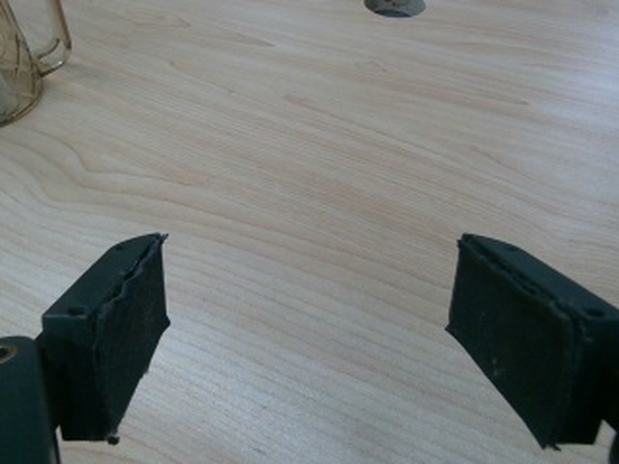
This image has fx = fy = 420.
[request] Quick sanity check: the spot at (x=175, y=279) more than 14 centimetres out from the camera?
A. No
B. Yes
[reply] B
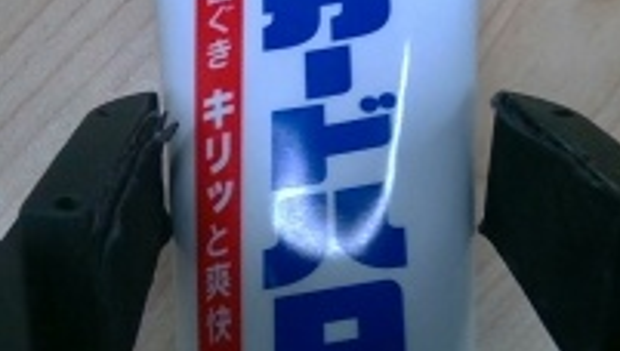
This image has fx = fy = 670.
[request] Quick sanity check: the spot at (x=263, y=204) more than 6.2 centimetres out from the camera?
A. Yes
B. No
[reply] A
